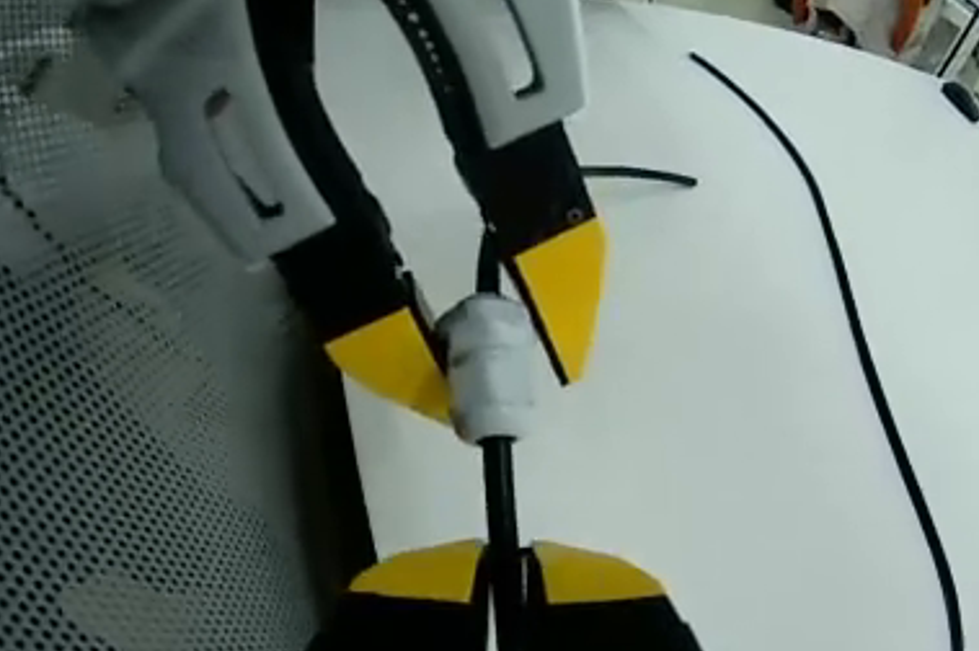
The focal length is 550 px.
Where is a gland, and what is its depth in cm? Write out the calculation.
Location: (486, 373)
Opposite edges: (480, 293), (501, 438)
Span in the image = √((501 - 480)² + (438 - 293)²) = 147 px
Real span ≈ 3.2 cm
Distance = focal length · real span / span in the image = 550 · 3.2 / 147 = 12.0 cm
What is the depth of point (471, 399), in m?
0.113
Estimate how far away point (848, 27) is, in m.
2.244
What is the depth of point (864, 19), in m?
2.151
